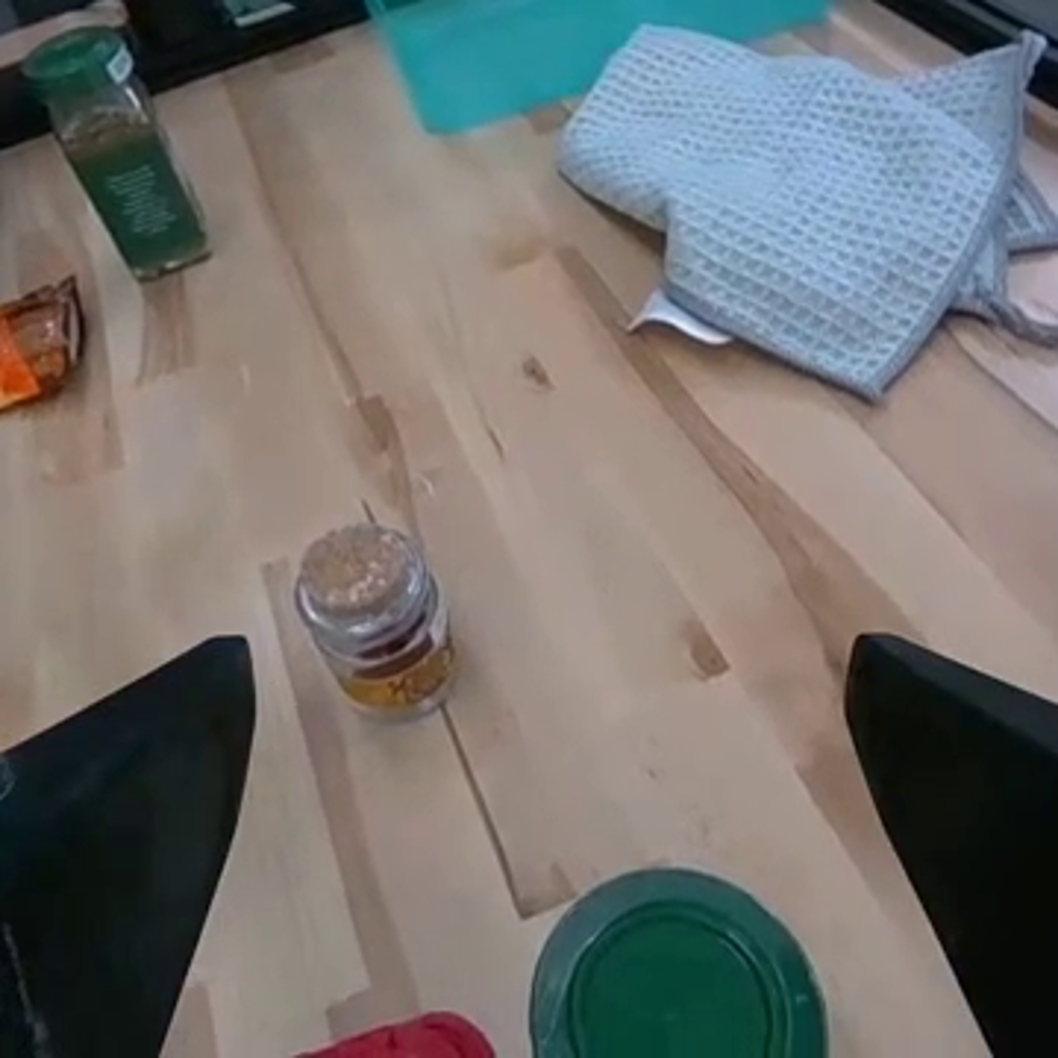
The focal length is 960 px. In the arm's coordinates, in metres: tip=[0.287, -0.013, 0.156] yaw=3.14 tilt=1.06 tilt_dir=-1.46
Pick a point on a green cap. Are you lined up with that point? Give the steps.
Green cap: at (680, 965)
Spot straight below the gripper: (629, 877)
Error right in the picture ~ 0.007 m
Error up in the picture ~ -0.014 m
Picture right, in the arm's axes = (cos(yaw), sin(yaw)) = (cos(3.14), sin(3.14)) = (-1.000, 0.002)
Picture up, in the arm's axes = (-sin(yaw), cos(yaw)) = (-0.002, -1.000)
Move = error right * picture right + error up * picture up = 0.007 * (-1.000, 0.002) + (-0.014) * (-0.002, -1.000) = (-0.007, 0.014) m
New position = tip + move = (0.287, -0.013) + (-0.007, 0.014) = (0.280, 0.001) m
Distance to move = sqrt((-0.007)**2 + 0.014**2) = 0.016 m
Lined up (within 0.02 m)? 0.016 < 0.02, so yes
